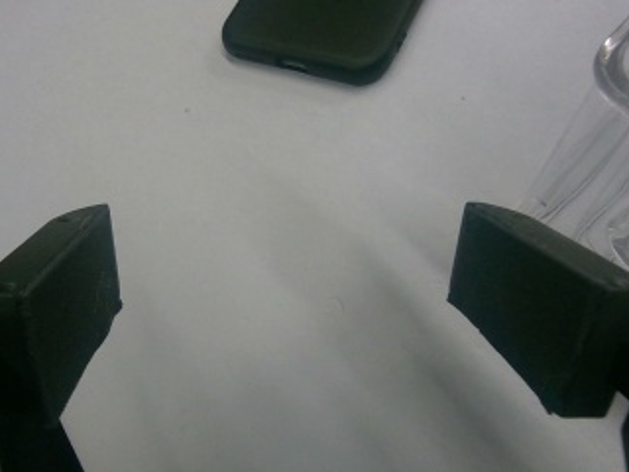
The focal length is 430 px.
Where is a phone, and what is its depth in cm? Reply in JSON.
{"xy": [333, 40], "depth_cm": 16.9}
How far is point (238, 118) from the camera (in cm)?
18.0
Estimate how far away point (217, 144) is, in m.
0.179
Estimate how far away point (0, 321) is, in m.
0.067
